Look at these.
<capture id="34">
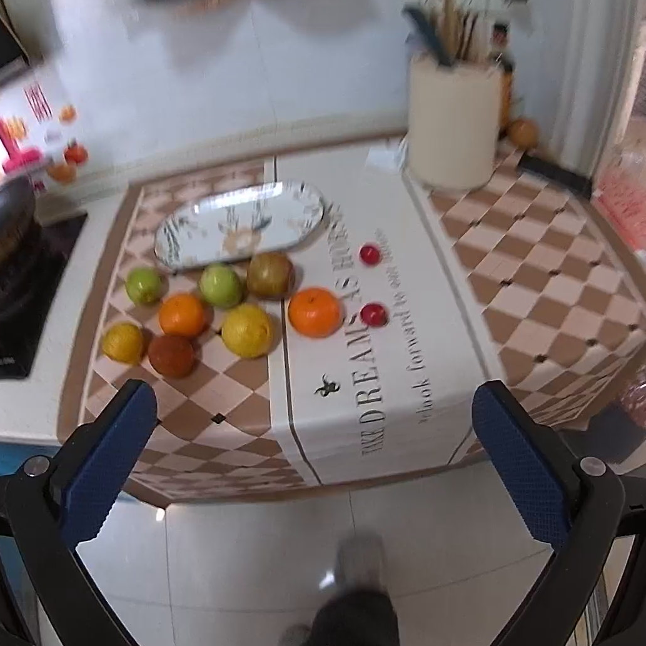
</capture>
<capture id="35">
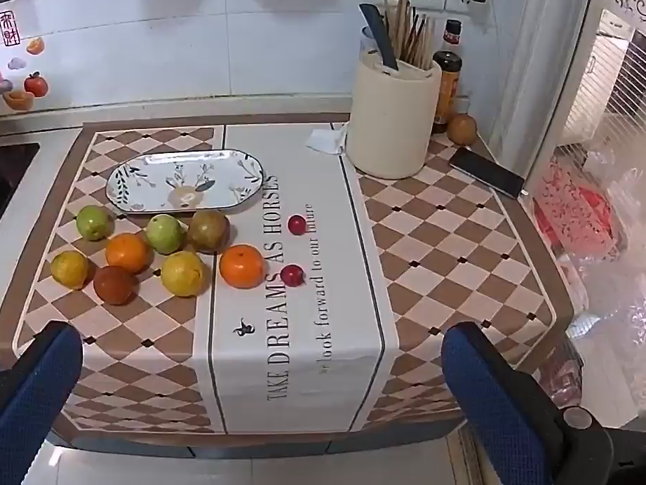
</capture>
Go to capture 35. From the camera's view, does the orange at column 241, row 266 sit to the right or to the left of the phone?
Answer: left
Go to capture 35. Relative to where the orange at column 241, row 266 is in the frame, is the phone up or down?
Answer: up
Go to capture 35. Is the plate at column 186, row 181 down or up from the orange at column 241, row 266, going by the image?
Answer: up
